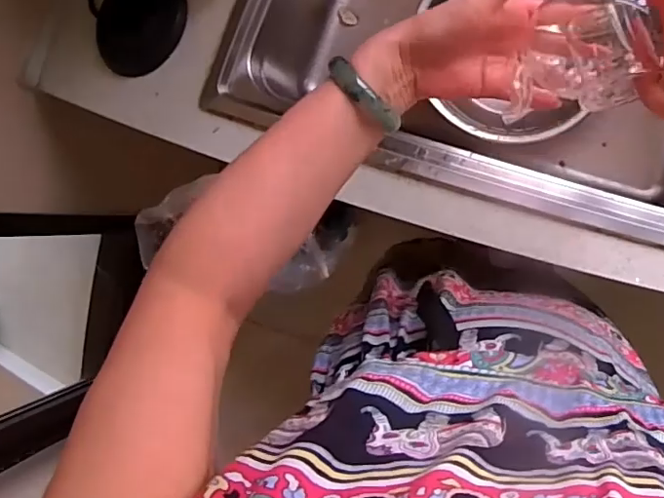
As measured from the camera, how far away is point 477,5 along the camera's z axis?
0.354 meters

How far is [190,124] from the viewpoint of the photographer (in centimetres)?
72.8

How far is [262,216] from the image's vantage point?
384 millimetres

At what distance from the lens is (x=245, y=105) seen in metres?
0.718

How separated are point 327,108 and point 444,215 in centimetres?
31.0

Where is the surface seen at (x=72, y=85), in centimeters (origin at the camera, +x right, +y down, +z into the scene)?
(-38.4, -20.4, 78.2)

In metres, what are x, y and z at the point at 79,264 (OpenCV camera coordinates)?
(-0.719, 0.070, 1.587)

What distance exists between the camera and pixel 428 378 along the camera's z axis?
0.386 m

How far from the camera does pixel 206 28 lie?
27.92 inches

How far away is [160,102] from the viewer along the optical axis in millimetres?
732

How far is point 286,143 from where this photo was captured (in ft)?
1.271

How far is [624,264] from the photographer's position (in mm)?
626

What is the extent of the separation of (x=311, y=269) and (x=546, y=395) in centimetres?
35.6

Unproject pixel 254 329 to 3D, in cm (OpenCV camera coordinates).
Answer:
(-23.3, 23.5, 174.3)
